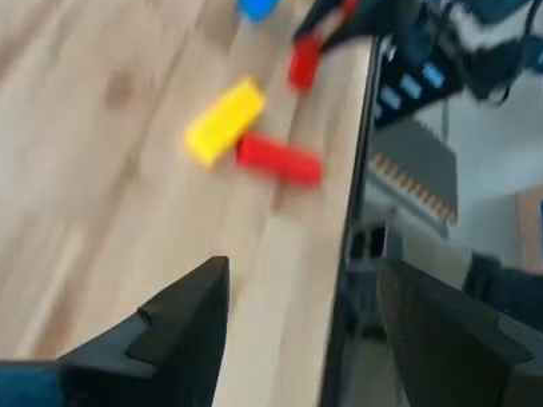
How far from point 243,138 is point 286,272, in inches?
5.0 in

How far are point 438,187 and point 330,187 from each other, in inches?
83.5 in

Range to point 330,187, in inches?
18.0 in

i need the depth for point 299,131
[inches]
17.6 in

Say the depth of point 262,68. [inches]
17.2 in

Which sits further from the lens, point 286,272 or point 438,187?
point 438,187

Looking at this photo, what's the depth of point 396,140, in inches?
88.7 in

